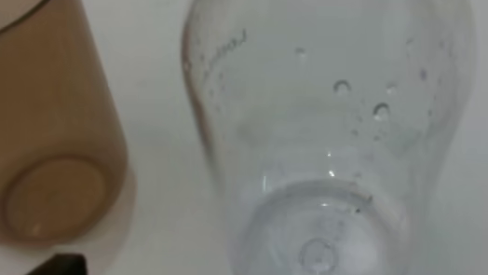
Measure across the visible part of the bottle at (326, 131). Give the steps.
Actual size ~ 11.1 cm
Opposite edges: (199, 131), (454, 131)
Size in the image = 454 - 199 = 255 px
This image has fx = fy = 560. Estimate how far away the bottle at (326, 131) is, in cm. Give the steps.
Depth = focal length * actual size / size in the image = 560 * 11.1 / 255 = 24.4 cm
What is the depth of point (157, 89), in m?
0.265
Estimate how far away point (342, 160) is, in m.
0.233
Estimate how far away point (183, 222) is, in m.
0.217
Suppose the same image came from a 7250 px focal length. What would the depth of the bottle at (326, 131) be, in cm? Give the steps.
Depth = focal length * actual size / size in the image = 7250 * 11.1 / 255 = 315.6 cm
